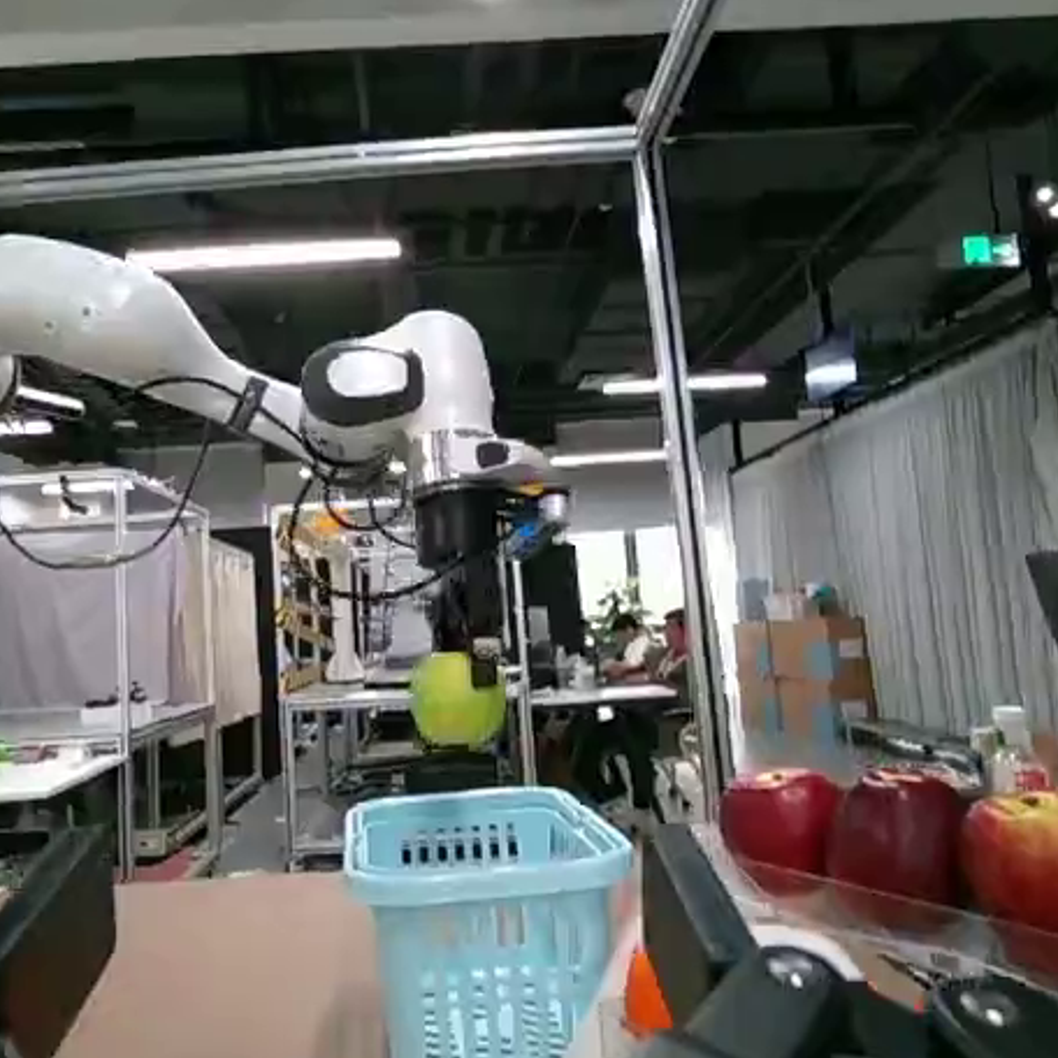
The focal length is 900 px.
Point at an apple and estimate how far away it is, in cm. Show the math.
Location: (773, 810)
Opposite edges: (761, 884), (787, 768)
Apparent size = √((787 − 761)² + (884 − 768)²) = 119 px
Physical size ≈ 7.2 cm
Depth = focal length × physical size / apparent size = 900 × 7.2 / 119 = 54.5 cm
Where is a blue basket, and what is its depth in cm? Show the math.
Location: (486, 885)
Opposite edges: (377, 926), (609, 926)
Apparent size = 609 − 377 = 232 px
Physical size ≈ 17.2 cm
Depth = focal length × physical size / apparent size = 900 × 17.2 / 232 = 66.7 cm
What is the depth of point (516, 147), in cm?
141.3
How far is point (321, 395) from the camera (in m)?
0.721
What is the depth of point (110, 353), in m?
0.685
